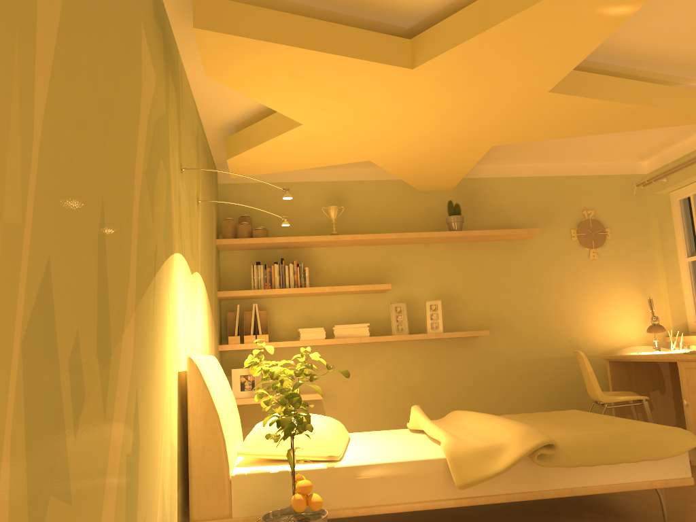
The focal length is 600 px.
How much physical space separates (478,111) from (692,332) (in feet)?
10.3

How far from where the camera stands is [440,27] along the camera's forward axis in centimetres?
270

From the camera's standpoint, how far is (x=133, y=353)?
180 centimetres

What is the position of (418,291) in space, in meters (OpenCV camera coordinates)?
(0.59, 0.25, 5.01)

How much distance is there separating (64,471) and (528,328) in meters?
4.41

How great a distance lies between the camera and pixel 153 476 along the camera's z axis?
202 centimetres

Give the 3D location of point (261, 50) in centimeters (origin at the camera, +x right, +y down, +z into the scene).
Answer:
(-37, -89, 256)

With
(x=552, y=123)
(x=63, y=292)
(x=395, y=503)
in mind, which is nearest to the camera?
(x=63, y=292)

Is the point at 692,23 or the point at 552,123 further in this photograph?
the point at 552,123

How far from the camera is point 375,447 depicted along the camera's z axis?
3.04 meters

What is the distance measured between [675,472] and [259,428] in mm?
1937

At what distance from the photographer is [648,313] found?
5220 mm

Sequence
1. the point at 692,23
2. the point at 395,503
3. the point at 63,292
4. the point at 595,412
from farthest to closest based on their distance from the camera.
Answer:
the point at 595,412 > the point at 692,23 > the point at 395,503 > the point at 63,292

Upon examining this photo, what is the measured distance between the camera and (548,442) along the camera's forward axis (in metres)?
2.59

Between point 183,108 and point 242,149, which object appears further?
point 242,149

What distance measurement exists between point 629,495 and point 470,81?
239 centimetres

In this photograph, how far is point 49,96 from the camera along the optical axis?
1.18 meters

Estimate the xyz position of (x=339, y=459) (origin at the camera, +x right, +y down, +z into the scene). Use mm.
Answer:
(-39, 908, 2752)

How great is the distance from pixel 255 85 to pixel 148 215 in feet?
3.52

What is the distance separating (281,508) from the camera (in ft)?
8.38

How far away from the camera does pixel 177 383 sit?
2.56 metres

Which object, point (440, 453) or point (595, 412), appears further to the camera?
point (595, 412)

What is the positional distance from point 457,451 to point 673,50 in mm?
2476
